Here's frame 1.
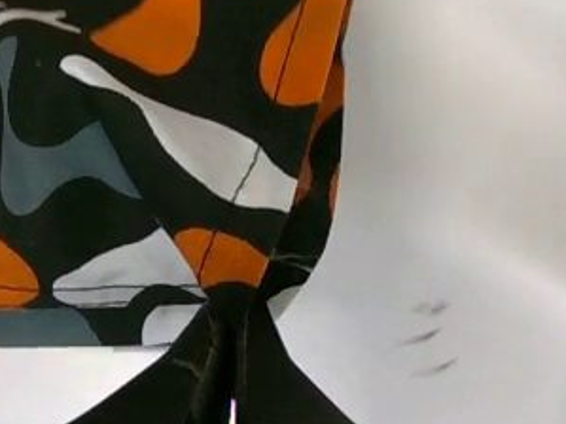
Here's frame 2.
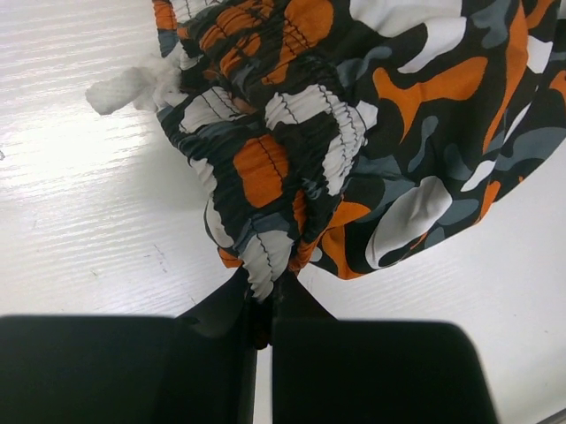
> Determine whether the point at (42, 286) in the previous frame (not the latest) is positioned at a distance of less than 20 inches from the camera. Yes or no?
Yes.
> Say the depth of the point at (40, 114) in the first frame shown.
7.9 inches.
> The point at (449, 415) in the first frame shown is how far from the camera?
10.7 inches.
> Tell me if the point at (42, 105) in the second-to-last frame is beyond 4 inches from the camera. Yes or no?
Yes.
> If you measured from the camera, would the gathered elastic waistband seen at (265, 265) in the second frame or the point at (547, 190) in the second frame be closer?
The gathered elastic waistband seen at (265, 265) in the second frame.
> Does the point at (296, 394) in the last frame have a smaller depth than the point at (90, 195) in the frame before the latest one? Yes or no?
Yes.
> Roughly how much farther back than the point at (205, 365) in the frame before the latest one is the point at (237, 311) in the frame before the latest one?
1.2 inches.
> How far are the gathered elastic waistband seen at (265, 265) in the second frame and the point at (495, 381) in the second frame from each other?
14.3 inches.
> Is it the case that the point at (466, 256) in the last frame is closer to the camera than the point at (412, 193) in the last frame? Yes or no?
No.
